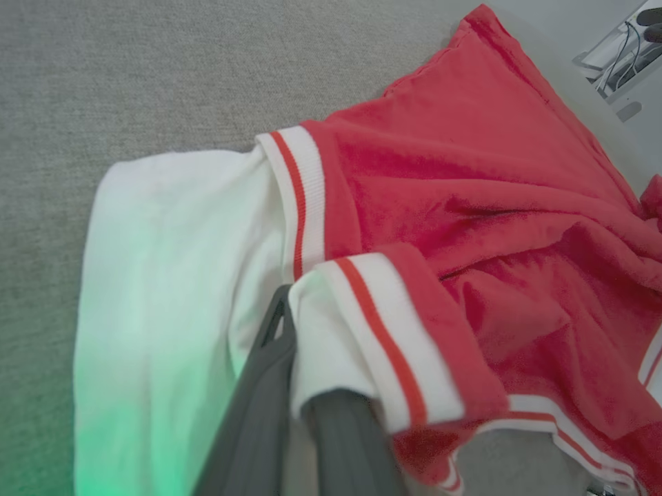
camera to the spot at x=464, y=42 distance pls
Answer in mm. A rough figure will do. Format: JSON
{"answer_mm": 255}
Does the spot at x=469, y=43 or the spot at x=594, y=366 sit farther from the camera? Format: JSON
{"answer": "spot at x=469, y=43"}
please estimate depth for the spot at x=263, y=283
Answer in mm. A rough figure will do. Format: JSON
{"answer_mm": 98}
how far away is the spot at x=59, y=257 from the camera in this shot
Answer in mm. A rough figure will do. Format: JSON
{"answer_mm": 87}
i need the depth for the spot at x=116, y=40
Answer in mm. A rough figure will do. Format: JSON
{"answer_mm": 124}
